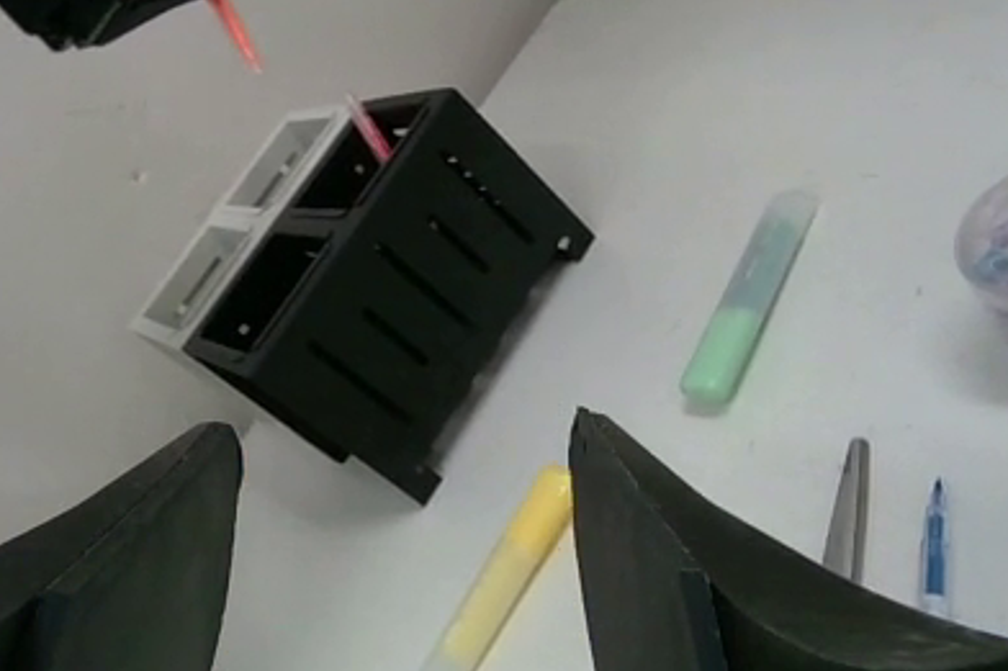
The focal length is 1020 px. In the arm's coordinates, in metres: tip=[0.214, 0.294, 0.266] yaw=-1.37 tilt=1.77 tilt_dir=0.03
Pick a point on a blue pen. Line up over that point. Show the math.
Blue pen: at (934, 538)
Spot straight below the gripper: below the image
Offset right in the image ≈ 0.027 m
Offset up in the image ≈ 0.124 m
Image right, in the arm's axes = (cos(yaw), sin(yaw)) = (cos(-1.37), sin(-1.37)) = (0.199, -0.980)
Image up, in the arm's axes = (-sin(yaw), cos(yaw)) = (0.980, 0.199)
Move = offset right × image right + offset up × image up = 0.027 × (0.199, -0.980) + 0.124 × (0.980, 0.199) = (0.127, -0.002) m
New position = tip + move = (0.214, 0.294) + (0.127, -0.002) = (0.341, 0.292) m
Length of the move = √(0.127² + (-0.002)²) = 0.127 m
Lined up to begin with (within 0.02 m)? 0.127 ≥ 0.02, so no
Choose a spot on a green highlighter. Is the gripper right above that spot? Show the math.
Green highlighter: at (723, 353)
Spot straight below the gripper: below the image
Offset right in the image ≈ -0.013 m
Offset up in the image ≈ 0.242 m
Image right, in the arm's axes = (cos(yaw), sin(yaw)) = (cos(-1.37), sin(-1.37)) = (0.199, -0.980)
Image up, in the arm's axes = (-sin(yaw), cos(yaw)) = (0.980, 0.199)
Move = offset right × image right + offset up × image up = -0.013 × (0.199, -0.980) + 0.242 × (0.980, 0.199) = (0.235, 0.061) m
New position = tip + move = (0.214, 0.294) + (0.235, 0.061) = (0.449, 0.355) m
Length of the move = √(0.235² + 0.061²) = 0.243 m
Lined up (within 0.02 m)? 0.243 ≥ 0.02, so no
